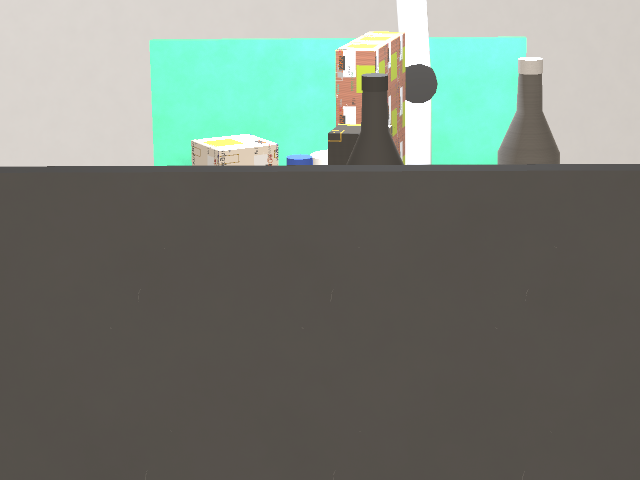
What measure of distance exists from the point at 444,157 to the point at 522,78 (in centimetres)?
83.9

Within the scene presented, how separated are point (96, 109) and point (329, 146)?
3541 millimetres

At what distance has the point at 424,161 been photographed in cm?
248.6

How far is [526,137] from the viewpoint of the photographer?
6.435 feet

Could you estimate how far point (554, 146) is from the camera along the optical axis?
197.4cm

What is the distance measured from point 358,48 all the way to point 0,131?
3.460 metres

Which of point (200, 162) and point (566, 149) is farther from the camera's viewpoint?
point (566, 149)

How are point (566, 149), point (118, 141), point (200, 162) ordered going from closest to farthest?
point (200, 162) < point (118, 141) < point (566, 149)

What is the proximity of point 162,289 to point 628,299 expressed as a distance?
0.966ft

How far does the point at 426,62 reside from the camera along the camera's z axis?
2452 mm

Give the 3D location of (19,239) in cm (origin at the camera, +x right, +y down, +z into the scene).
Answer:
(-19.0, 0.0, 103.1)

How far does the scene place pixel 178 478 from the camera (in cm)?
106.7

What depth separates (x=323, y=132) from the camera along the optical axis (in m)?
2.795

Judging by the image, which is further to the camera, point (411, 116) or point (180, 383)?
point (411, 116)

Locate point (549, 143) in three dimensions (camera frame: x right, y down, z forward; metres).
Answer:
(0.277, -0.117, 1.968)

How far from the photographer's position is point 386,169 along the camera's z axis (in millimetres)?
1016

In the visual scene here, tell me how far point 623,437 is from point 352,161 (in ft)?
2.784

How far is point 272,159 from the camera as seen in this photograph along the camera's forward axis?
1920 mm

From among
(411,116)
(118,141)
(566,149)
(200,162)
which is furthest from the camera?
(566,149)

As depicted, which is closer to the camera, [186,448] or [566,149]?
[186,448]

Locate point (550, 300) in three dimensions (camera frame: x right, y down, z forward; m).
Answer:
(0.145, 0.038, 1.027)

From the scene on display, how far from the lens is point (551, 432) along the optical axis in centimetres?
104.9

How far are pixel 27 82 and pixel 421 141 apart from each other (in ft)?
10.576
